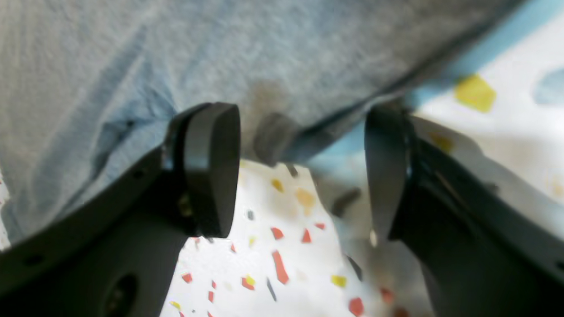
1. depth of the t-shirt near x=219, y=38
A: 9.4 inches B: 5.9 inches
B
2. Does the camera see the spot at pixel x=374, y=165 at a greater distance than the spot at pixel x=168, y=13?
A: No B: Yes
A
3. The spot at pixel x=175, y=141 vs the spot at pixel x=321, y=283: is the first one nearer the camera?
A: Yes B: No
A
4. What's the camera depth reading for the spot at pixel x=333, y=100?
A: 3.2 inches B: 4.6 inches C: 2.2 inches
B
